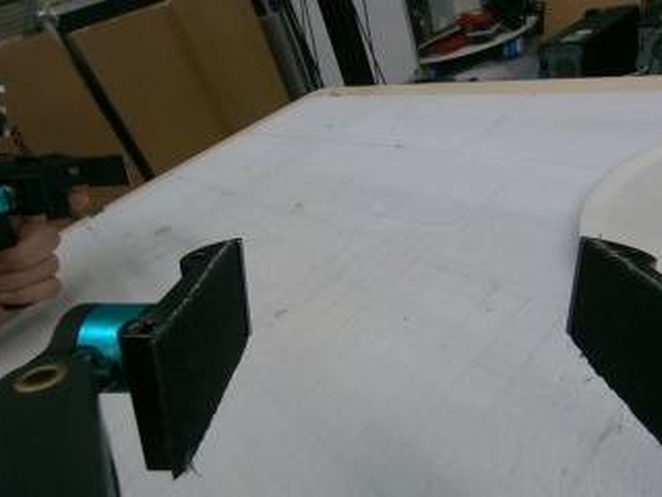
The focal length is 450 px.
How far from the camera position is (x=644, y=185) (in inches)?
9.40

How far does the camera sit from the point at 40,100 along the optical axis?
5.613 ft

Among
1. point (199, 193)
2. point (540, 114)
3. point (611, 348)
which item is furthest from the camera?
point (199, 193)

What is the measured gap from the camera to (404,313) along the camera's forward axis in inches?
9.55

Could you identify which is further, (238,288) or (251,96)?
(251,96)

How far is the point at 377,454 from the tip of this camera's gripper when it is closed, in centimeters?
10.3

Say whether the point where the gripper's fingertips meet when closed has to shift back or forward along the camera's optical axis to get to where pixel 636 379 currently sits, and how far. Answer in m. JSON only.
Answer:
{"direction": "back", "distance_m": 0.038}

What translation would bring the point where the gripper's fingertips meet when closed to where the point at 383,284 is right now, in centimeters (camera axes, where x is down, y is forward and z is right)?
(1.6, 16.0, 1.5)

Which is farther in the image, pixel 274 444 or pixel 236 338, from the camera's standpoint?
pixel 274 444

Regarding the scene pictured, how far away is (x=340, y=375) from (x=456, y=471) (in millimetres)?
76

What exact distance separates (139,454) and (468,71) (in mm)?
2802

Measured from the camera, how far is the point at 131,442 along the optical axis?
240 mm

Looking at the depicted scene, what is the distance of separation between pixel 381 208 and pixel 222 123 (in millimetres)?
1877

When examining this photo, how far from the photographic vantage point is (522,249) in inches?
9.86

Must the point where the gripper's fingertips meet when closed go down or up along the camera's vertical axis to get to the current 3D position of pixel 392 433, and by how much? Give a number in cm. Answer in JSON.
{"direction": "down", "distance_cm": 7.1}

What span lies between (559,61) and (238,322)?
5.655 feet

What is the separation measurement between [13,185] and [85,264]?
206mm

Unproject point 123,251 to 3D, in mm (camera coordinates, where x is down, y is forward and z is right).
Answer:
(3, 465, -207)

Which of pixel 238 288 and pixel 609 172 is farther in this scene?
pixel 609 172

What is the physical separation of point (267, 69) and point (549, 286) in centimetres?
212.3

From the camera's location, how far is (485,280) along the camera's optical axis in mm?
241

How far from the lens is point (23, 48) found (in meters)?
1.653

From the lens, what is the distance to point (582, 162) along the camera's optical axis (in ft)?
0.988

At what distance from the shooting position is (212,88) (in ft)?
6.583

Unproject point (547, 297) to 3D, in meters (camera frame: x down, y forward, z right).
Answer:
(0.024, 0.215, 0.107)

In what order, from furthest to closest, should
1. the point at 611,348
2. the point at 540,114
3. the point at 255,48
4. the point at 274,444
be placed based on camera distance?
the point at 255,48, the point at 540,114, the point at 274,444, the point at 611,348

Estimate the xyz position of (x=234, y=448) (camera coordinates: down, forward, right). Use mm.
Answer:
(92, 210, -44)
